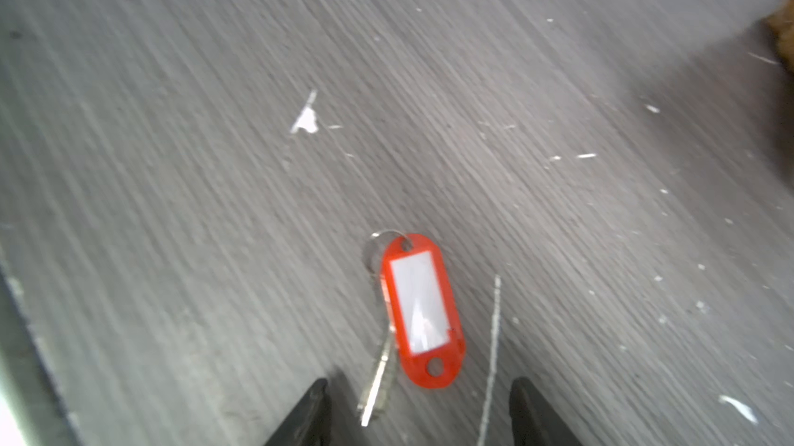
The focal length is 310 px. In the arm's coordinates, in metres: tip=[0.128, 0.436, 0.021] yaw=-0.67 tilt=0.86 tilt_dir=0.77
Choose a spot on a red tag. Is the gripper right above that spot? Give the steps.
Red tag: at (423, 309)
Spot straight below the gripper: (415, 389)
Offset right in the image ~ 0.002 m
Offset up in the image ~ 0.023 m
Image right, in the arm's axes = (cos(yaw), sin(yaw)) = (cos(-0.67), sin(-0.67)) = (0.784, -0.621)
Image up, in the arm's axes = (-sin(yaw), cos(yaw)) = (0.621, 0.784)
Move = offset right * image right + offset up * image up = 0.002 * (0.784, -0.621) + 0.023 * (0.621, 0.784) = (0.016, 0.017) m
Goal = tip + move = (0.128, 0.436) + (0.016, 0.017) = (0.144, 0.453) m
Length of the move = sqrt(0.016**2 + 0.017**2) = 0.023 m
Lined up (within 0.02 m)? 0.023 >= 0.02, so no
